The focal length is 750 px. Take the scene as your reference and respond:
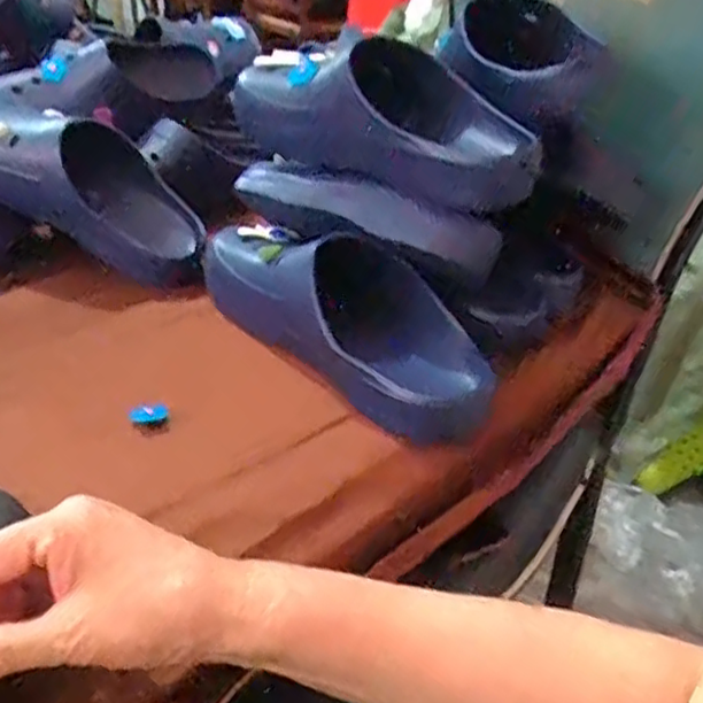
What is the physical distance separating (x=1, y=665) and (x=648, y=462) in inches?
50.78

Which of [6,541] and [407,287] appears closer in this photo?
[6,541]

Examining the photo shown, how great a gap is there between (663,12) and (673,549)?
2.859 feet

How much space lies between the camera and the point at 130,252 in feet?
2.25

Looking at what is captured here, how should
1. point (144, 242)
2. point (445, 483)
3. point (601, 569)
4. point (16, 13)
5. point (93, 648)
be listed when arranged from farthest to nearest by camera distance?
point (601, 569)
point (16, 13)
point (144, 242)
point (445, 483)
point (93, 648)

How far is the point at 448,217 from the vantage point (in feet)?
1.85

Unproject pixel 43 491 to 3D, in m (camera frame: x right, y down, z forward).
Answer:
(-0.279, 0.126, 0.678)

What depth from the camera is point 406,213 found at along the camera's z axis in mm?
583

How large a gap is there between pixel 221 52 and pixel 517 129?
0.63 m

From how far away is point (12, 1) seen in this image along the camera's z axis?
875 mm

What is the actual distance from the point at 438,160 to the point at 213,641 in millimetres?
366

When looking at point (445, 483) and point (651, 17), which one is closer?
point (445, 483)

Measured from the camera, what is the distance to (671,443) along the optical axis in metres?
1.38

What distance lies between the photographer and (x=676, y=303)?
131.2cm

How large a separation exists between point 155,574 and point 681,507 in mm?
1266

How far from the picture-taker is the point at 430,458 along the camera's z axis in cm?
50.8

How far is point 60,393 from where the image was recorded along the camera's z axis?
27.06 inches

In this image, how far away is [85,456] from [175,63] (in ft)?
1.64

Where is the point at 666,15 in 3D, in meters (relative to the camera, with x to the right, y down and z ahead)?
(0.314, -0.335, 0.748)

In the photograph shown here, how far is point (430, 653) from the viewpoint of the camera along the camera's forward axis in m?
0.31

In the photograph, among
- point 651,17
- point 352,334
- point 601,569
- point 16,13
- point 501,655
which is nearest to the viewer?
point 501,655

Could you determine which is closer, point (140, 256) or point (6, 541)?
point (6, 541)

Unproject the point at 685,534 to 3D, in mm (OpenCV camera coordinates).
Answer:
(577, 317, 1299)
